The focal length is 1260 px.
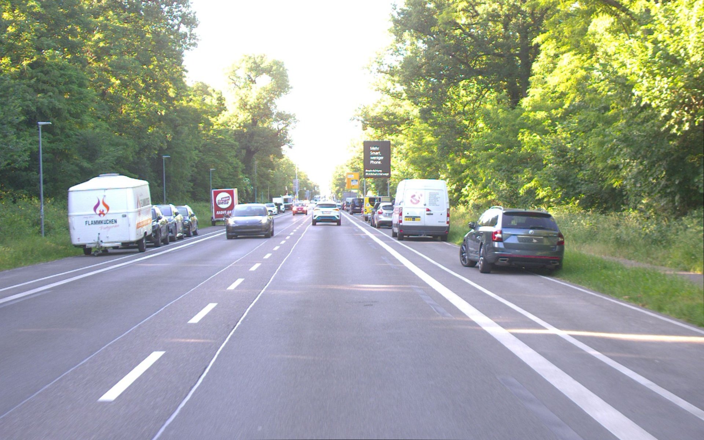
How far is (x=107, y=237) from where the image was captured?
3929 centimetres

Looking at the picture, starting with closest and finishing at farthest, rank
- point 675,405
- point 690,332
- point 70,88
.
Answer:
point 675,405 → point 690,332 → point 70,88

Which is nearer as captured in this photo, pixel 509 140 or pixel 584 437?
pixel 584 437

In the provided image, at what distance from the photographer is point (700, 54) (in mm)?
31752

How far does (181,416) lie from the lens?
8751 millimetres

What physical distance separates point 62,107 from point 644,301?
54254 mm

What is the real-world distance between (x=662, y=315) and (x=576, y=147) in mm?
33554

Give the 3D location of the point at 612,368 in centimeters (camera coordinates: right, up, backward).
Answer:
(241, -140, -1154)

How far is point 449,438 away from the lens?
8089 millimetres

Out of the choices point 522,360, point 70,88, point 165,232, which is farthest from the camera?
point 70,88

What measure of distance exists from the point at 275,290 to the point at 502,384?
10.5 metres

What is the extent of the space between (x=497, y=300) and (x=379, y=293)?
2032mm

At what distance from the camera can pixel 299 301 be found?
61.6 ft

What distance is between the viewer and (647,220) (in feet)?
132

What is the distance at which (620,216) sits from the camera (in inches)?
1739

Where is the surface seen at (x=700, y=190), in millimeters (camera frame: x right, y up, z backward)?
(9698, 695, -34756)

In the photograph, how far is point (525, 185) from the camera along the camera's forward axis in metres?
68.6

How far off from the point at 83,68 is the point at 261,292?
54463 millimetres

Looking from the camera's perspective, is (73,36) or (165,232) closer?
(165,232)

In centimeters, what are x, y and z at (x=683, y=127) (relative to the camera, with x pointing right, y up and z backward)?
(910, 240, -3421)

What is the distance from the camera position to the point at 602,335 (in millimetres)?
14478

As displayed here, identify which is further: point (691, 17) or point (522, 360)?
point (691, 17)

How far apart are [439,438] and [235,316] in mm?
8256
